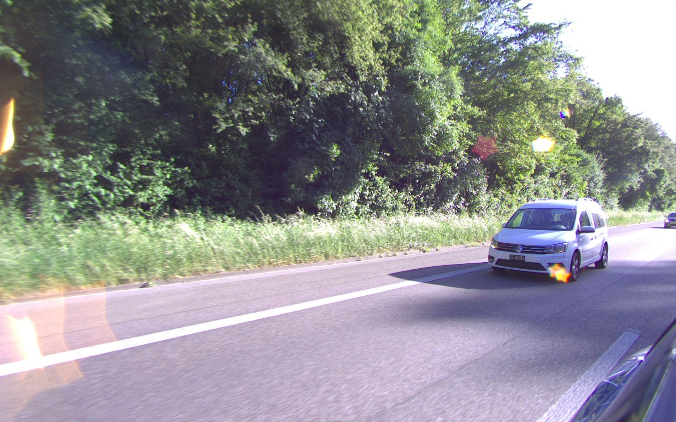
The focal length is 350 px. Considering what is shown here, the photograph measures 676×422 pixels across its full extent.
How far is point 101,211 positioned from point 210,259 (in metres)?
4.05

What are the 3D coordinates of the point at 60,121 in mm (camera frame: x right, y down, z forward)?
(-7033, -2121, 8992)

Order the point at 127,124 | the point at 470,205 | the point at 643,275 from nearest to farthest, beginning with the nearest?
1. the point at 643,275
2. the point at 127,124
3. the point at 470,205

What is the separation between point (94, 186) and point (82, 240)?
210 cm

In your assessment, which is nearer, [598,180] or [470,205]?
[470,205]

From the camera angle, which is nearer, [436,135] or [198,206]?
[198,206]

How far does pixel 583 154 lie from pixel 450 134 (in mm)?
36206

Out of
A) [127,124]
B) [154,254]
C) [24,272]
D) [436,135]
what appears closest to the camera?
[24,272]

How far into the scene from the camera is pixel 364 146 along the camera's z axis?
13.8m

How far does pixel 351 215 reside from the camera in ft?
47.9

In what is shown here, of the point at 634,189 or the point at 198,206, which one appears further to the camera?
the point at 634,189

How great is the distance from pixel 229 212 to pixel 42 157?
16.2 ft

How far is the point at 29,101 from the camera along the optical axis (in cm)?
810

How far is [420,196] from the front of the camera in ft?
64.3

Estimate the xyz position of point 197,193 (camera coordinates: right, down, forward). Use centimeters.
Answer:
(-453, -42, 1167)

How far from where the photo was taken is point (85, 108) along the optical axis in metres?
9.45

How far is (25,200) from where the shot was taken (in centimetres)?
915

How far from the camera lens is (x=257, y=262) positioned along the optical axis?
848 centimetres

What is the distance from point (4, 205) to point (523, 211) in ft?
42.0

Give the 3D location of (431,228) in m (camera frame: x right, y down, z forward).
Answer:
(3.78, 0.81, 13.53)

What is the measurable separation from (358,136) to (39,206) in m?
10.1

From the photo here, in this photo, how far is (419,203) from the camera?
19007mm

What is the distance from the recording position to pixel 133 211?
10.4 meters
